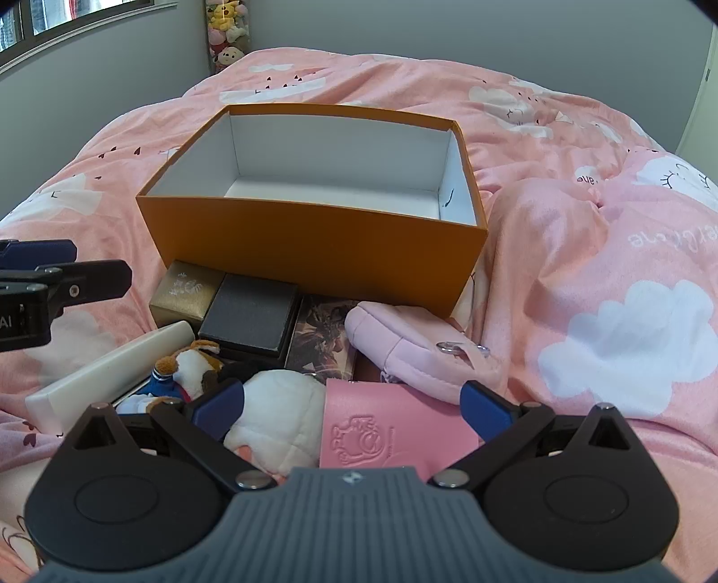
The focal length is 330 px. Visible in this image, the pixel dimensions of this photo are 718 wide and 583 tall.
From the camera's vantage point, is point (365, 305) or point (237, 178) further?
point (237, 178)

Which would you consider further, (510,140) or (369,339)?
(510,140)

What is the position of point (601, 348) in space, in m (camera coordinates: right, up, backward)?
(0.193, -0.037, -0.209)

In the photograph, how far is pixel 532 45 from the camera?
121.8cm

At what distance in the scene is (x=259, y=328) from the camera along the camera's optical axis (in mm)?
259

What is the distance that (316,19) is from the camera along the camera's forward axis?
4.265 feet

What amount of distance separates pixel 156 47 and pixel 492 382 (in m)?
1.802

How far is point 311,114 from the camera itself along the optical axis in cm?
38.3

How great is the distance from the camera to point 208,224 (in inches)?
10.18

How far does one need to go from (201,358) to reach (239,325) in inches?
2.02

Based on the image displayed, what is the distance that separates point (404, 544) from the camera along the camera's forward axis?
0.131 ft

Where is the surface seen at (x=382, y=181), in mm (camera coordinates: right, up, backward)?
(38, 169, -450)

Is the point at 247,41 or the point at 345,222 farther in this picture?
the point at 247,41

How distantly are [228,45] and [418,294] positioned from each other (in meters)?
1.805

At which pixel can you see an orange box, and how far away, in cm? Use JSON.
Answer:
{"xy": [313, 250], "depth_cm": 26.8}

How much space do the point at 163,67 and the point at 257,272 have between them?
1.603 metres

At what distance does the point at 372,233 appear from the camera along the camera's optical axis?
24.8 centimetres

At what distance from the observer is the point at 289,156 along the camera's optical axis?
0.431 m
